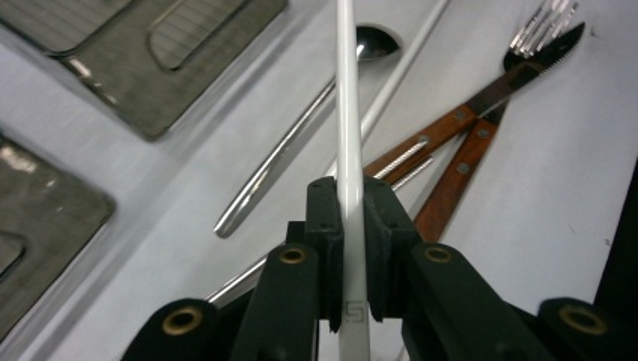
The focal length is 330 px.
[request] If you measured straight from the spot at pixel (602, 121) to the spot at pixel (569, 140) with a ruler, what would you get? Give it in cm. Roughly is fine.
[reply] My estimate is 3 centimetres.
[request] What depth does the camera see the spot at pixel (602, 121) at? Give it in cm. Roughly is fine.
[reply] The camera is 20 centimetres from the spot at pixel (602, 121).
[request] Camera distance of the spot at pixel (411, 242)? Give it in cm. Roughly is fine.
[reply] Around 7 centimetres.
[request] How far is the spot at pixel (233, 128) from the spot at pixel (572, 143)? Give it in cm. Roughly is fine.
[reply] Roughly 20 centimetres.
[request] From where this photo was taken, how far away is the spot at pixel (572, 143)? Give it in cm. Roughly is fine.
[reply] Estimated at 19 centimetres.
